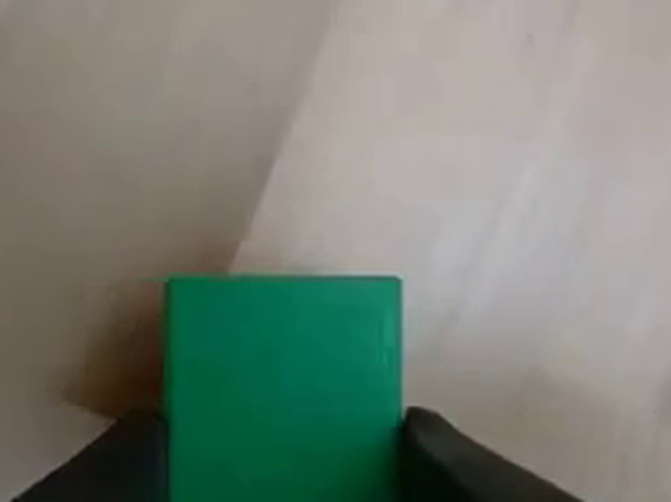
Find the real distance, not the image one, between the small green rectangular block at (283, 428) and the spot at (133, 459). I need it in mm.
Straight line: 21 millimetres.
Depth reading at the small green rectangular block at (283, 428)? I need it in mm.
The depth is 100 millimetres.
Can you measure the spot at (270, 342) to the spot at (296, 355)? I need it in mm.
I'd say 3 millimetres.
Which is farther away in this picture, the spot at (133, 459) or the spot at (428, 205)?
Farther: the spot at (428, 205)
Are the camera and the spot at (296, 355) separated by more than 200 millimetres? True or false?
False.
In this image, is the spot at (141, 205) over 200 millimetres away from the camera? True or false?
False.
